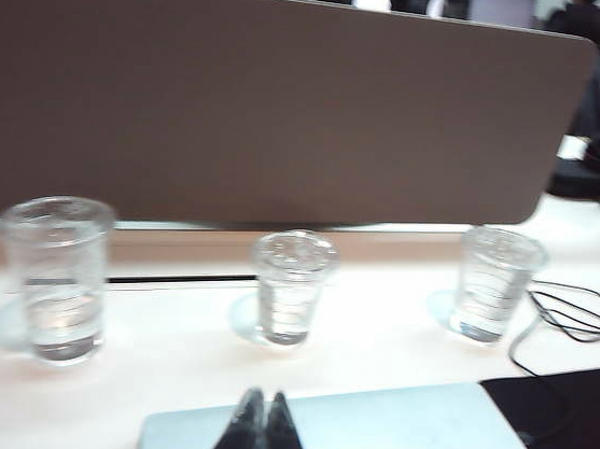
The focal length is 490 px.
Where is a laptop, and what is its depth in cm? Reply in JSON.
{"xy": [392, 429], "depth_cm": 43.7}
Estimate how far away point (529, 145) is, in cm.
79.9
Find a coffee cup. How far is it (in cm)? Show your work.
Location: (491, 283)
Opposite edges: (481, 341), (508, 230)
Apparent span = √((508 - 481)² + (341 - 230)²) = 114 px
Real span ≈ 13.8 cm
Depth = focal length · real span / apparent span = 490 · 13.8 / 114 = 59.3 cm
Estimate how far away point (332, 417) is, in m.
0.440
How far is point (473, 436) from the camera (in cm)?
44.1
